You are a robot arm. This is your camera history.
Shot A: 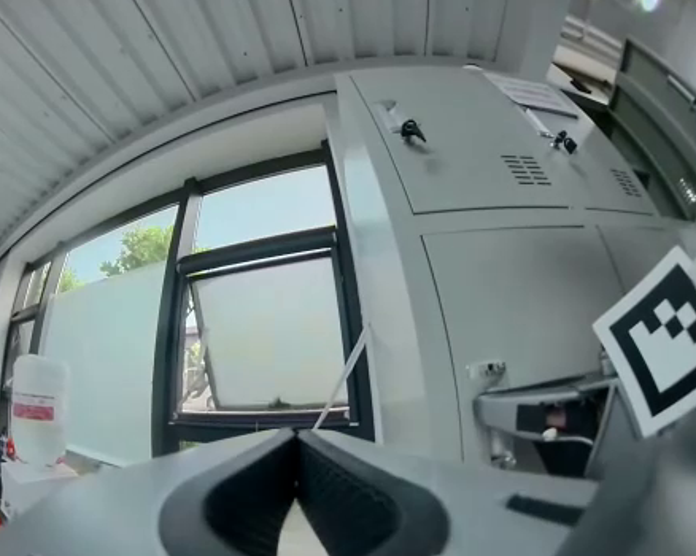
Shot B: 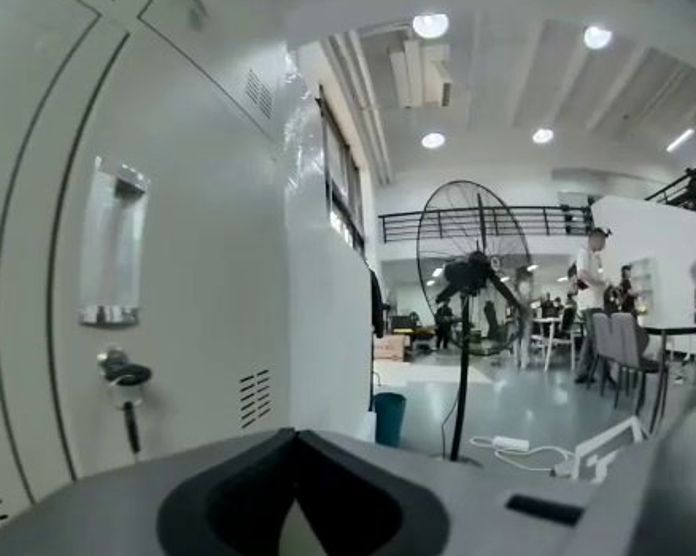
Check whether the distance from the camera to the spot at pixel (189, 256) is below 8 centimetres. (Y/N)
N

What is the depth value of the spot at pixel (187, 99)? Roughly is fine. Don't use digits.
eighteen centimetres

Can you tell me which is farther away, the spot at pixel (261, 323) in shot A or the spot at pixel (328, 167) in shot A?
the spot at pixel (328, 167) in shot A

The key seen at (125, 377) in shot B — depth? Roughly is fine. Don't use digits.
nine centimetres

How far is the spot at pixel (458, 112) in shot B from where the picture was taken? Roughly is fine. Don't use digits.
four hundred fifty-four centimetres

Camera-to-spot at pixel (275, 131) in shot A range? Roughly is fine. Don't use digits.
one hundred twenty-five centimetres

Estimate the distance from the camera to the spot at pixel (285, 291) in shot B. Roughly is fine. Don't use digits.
thirty-six centimetres

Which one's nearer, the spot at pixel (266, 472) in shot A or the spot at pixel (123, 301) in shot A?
the spot at pixel (266, 472) in shot A

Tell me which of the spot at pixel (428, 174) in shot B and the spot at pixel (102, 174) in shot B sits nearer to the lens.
the spot at pixel (102, 174) in shot B

